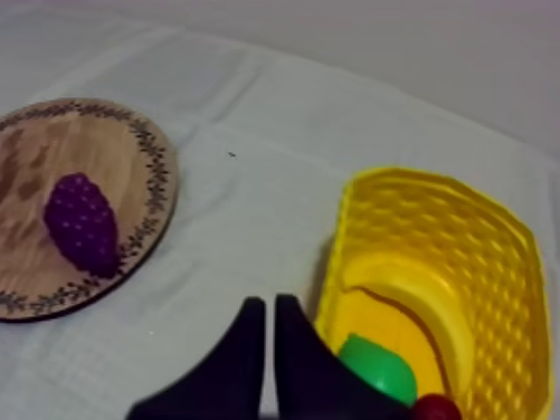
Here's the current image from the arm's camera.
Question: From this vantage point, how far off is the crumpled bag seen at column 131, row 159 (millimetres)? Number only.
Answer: Not found

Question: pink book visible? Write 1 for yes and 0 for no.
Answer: 0

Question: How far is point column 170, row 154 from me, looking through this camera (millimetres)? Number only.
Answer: 446

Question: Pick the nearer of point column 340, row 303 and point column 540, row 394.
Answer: point column 540, row 394

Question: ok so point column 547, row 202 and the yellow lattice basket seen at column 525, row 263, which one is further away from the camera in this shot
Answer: point column 547, row 202

